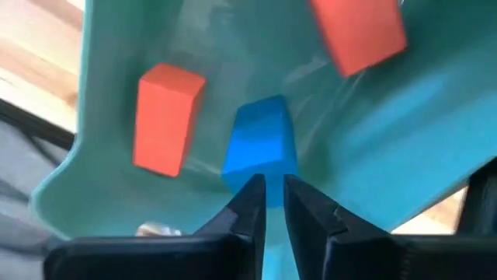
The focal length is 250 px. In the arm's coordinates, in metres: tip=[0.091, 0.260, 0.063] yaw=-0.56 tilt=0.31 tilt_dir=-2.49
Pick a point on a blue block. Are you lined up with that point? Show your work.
Blue block: pixel (260, 145)
Going straight down, the gripper lands at: (281, 120)
Gap right in the image ≈ -0.010 m
Gap up in the image ≈ 0.006 m (as if seen from straight overhead; perspective puts the point's pixel below the landing spot)
Image right, in the arm's axes = (cos(yaw), sin(yaw)) = (cos(-0.56), sin(-0.56)) = (0.847, -0.531)
Image up, in the arm's axes = (-sin(yaw), cos(yaw)) = (0.531, 0.847)
Move = gap right · image right + gap up · image up = -0.010 · (0.847, -0.531) + 0.006 · (0.531, 0.847) = (-0.005, 0.010) m
Goal = tip + move = (0.091, 0.260) + (-0.005, 0.010) = (0.086, 0.270) m
Distance to move = √((-0.005)² + 0.010²) = 0.011 m
Lined up (within 0.02 m)? 0.011 < 0.02, so yes
